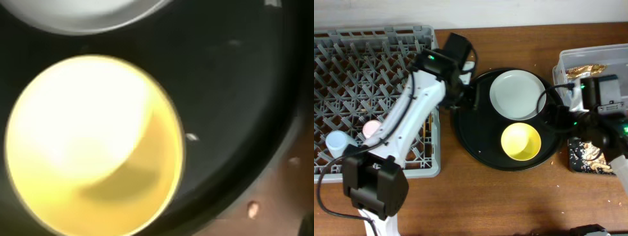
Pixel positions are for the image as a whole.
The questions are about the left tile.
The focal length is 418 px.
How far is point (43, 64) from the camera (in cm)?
33.1
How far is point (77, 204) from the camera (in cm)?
30.6
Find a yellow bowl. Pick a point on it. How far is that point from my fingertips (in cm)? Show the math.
Where the fingertips would meet: pixel (108, 232), depth ≈ 9.5 cm
Yellow bowl: pixel (89, 151), depth ≈ 30.9 cm
Forward = object depth - fingertip depth = 30.9 - 9.5 = 21.4 cm
Right of the fingertips ≈ -1.5 cm
Down from the fingertips ≈ 1.9 cm
Distance = √(forward² + right² + down²) = √(21.4² + (-1.5)² + 1.9²) = 21.5 cm
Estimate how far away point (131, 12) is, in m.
0.310
